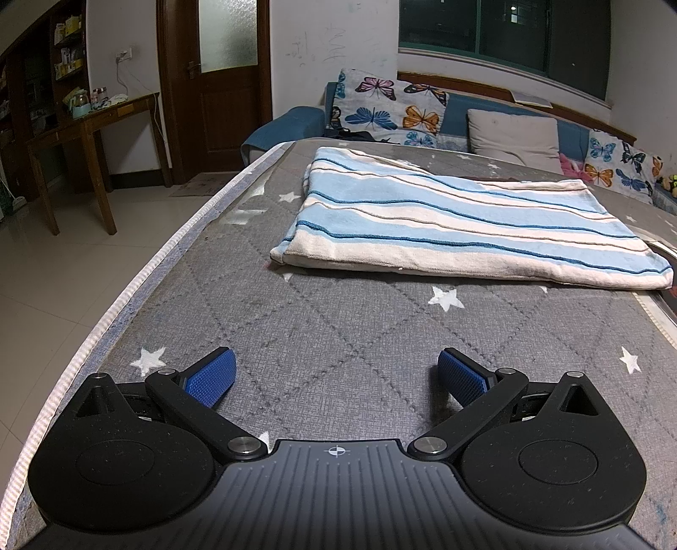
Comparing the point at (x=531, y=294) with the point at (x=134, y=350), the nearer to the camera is the point at (x=134, y=350).
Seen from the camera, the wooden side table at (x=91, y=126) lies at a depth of 124.5 cm.
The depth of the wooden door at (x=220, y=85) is 193.7 cm.
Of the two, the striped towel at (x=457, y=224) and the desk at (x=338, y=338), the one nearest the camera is the desk.
